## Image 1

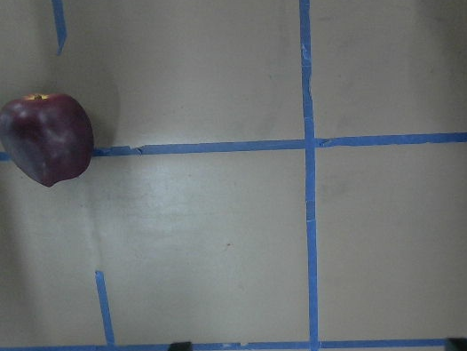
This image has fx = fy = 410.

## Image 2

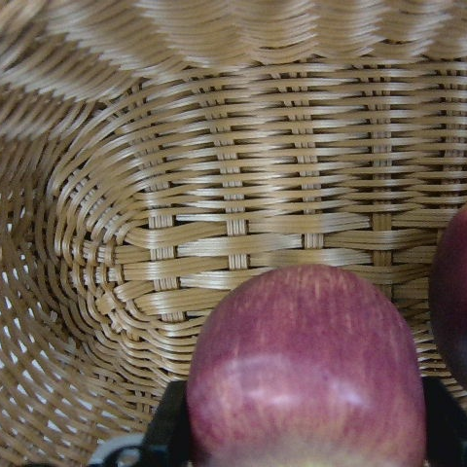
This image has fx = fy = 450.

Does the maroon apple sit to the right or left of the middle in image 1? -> Left
